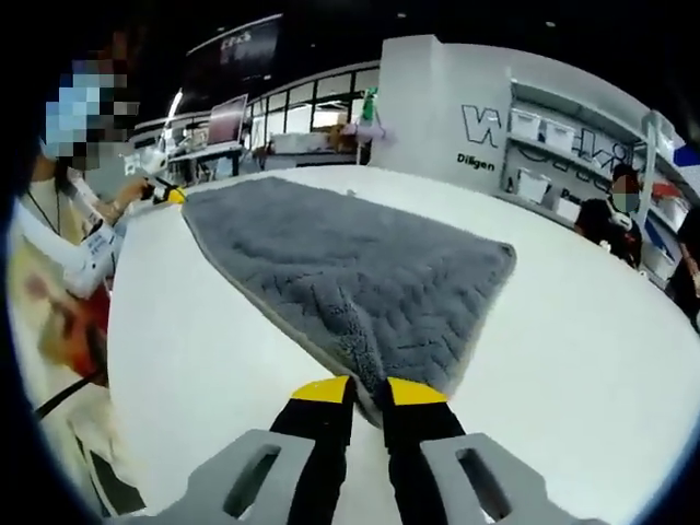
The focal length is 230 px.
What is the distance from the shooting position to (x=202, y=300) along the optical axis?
0.513 feet

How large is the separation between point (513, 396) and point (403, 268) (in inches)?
5.70

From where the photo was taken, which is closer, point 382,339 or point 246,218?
point 382,339

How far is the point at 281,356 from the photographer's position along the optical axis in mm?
126

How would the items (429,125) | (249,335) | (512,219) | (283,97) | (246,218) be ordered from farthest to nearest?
(283,97) → (429,125) → (512,219) → (246,218) → (249,335)

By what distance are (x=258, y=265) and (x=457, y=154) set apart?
2763 mm

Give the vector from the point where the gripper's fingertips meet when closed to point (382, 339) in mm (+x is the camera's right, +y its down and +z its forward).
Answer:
(1, -14, 11)

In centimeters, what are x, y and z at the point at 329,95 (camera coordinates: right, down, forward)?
(-64.5, -342.9, 347.3)

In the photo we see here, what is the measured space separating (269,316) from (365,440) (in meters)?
0.106

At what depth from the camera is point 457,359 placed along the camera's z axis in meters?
0.130

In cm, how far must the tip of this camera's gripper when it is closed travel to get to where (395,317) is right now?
4.0

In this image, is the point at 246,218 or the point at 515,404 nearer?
the point at 515,404

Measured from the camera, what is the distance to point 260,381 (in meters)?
0.108

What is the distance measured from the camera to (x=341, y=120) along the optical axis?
3583 millimetres

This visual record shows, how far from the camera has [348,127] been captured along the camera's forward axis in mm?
2095

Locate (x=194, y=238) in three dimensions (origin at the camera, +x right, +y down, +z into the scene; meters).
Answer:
(-0.235, -0.048, 0.258)

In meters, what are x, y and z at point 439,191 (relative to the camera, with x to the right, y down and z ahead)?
(0.258, -0.276, 0.725)

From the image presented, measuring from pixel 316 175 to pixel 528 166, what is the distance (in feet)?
7.637

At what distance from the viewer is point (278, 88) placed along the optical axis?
12.974 feet

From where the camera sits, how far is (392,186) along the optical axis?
2.253 feet

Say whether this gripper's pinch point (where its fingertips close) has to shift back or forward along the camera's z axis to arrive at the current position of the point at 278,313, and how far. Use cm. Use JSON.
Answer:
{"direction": "forward", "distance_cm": 2.9}

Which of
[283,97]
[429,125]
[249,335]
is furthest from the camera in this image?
[283,97]

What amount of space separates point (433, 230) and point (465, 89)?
2.767 metres

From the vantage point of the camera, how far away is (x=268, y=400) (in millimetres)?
98

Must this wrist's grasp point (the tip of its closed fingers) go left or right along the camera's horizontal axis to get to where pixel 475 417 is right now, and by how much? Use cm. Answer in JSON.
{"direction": "right", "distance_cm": 4.9}

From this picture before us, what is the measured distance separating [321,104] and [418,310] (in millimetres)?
4952

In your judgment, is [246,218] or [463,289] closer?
[463,289]
